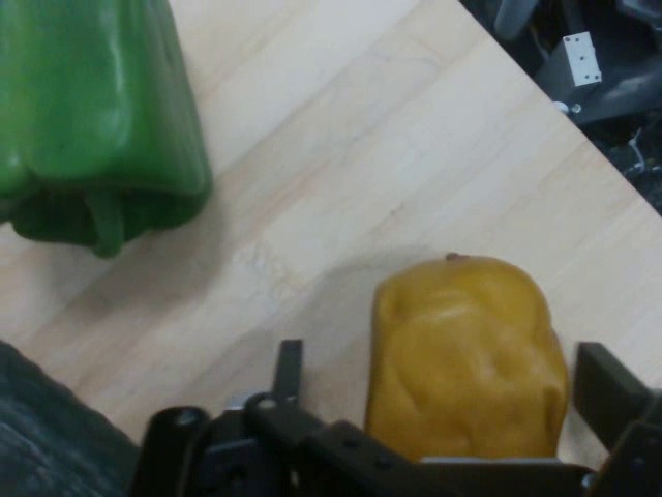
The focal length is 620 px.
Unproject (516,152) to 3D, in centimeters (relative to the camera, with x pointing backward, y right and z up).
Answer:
(-21.5, 6.3, 3.3)

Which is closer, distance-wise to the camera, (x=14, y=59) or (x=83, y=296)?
(x=14, y=59)

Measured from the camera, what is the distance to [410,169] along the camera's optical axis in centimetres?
21.6

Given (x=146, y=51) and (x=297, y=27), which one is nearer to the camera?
(x=146, y=51)

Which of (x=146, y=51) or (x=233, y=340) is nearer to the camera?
(x=146, y=51)

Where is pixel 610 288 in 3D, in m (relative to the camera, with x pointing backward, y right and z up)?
(-0.210, 0.093, -0.014)

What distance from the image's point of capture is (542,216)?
0.213m

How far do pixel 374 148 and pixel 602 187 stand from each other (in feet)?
0.255

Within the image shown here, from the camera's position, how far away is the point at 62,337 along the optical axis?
215 mm

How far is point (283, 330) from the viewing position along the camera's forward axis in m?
0.212

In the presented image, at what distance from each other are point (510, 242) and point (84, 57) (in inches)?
5.57

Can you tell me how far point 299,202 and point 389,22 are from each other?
71 millimetres

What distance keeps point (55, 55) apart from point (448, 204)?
12.7cm

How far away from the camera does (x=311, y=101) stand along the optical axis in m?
0.220

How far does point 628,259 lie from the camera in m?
0.210

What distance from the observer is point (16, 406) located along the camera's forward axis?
18.6cm

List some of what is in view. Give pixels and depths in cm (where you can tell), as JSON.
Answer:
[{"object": "yellow-orange bell pepper", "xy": [464, 341]}, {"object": "green bell pepper", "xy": [92, 114], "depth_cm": 15.5}]

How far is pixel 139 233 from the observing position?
0.200 metres
